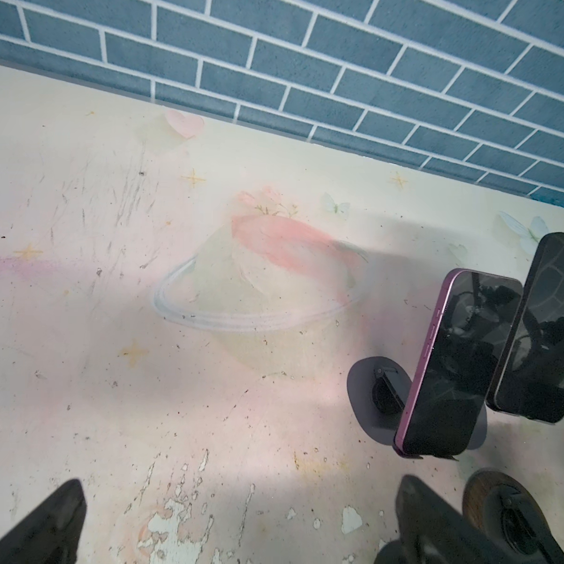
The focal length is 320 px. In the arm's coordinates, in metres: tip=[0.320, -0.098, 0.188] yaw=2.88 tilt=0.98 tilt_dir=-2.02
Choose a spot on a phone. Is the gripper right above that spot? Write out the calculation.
Phone: pixel (477, 304)
Spot straight below the gripper: (172, 492)
Error right in the image ~ 0.208 m
Error up in the image ~ 0.116 m
Image right, in the arm's axes = (cos(yaw), sin(yaw)) = (cos(2.88), sin(2.88)) = (-0.966, 0.259)
Image up, in the arm's axes = (-sin(yaw), cos(yaw)) = (-0.259, -0.966)
Move = error right * image right + error up * image up = 0.208 * (-0.966, 0.259) + 0.116 * (-0.259, -0.966) = (-0.231, -0.058) m
New position = tip + move = (0.320, -0.098) + (-0.231, -0.058) = (0.089, -0.156) m
Distance to move = sqrt((-0.231)**2 + (-0.058)**2) = 0.238 m
Lined up (within 0.02 m)? 0.238 >= 0.02, so no
